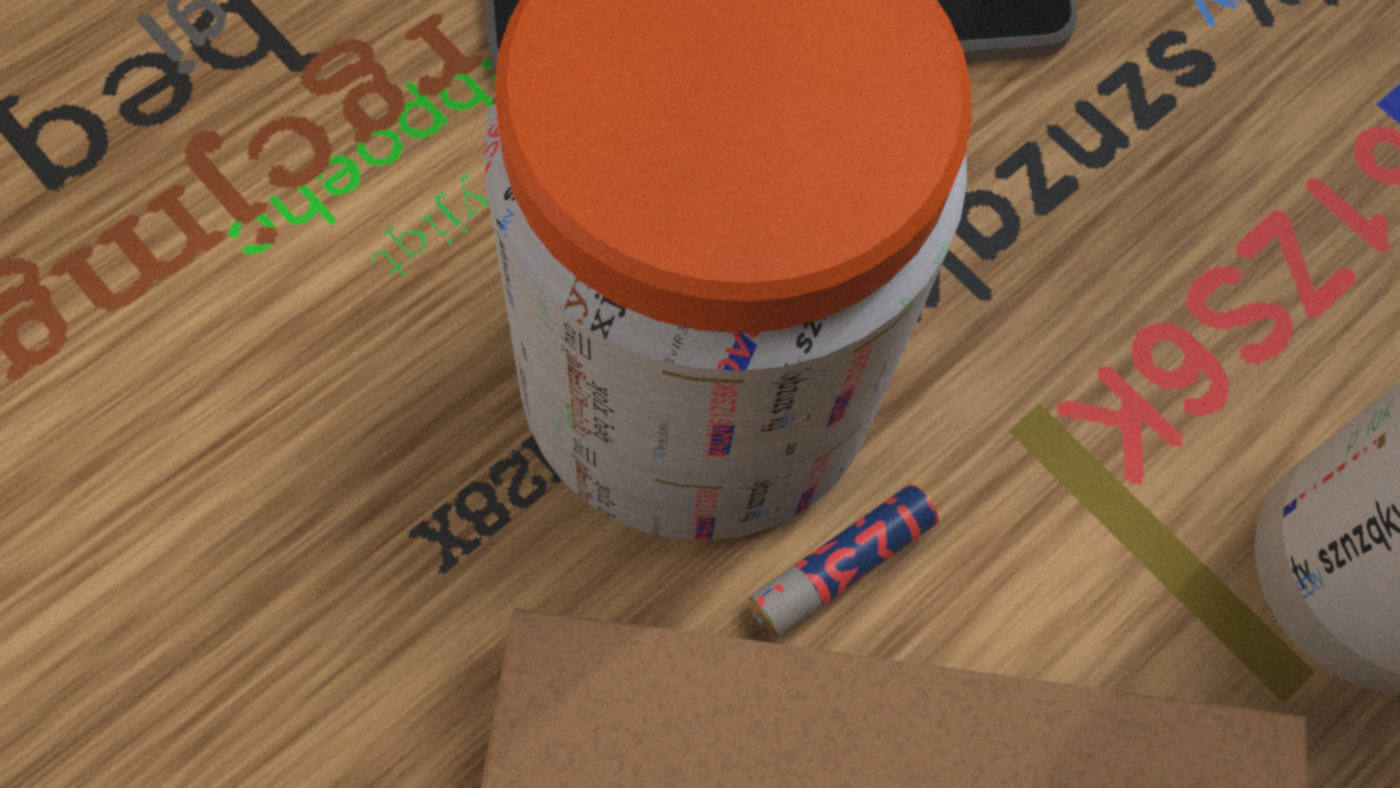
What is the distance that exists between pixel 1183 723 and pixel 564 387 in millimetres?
132

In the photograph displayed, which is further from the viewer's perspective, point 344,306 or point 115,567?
point 344,306

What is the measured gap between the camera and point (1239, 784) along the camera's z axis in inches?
10.73

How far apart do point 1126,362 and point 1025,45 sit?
8.4 cm

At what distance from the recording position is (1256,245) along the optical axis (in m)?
0.352

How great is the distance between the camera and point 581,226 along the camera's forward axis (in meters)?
0.212

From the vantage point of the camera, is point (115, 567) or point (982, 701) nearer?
point (982, 701)

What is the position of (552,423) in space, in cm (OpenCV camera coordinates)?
(-2.9, 0.6, 28.6)

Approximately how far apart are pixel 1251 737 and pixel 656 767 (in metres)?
0.112

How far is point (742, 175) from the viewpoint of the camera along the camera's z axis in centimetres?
21.7

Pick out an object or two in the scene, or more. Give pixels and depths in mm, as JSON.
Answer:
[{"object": "battery", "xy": [843, 561], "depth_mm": 306}]

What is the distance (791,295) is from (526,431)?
12.6 centimetres

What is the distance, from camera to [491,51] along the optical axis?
0.354 metres

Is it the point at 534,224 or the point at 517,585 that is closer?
the point at 534,224

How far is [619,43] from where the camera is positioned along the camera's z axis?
0.225 m

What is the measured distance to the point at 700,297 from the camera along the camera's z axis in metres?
0.211

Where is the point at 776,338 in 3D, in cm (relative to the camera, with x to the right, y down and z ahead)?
(1.2, -0.9, 22.5)

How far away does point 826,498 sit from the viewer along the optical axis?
1.058ft
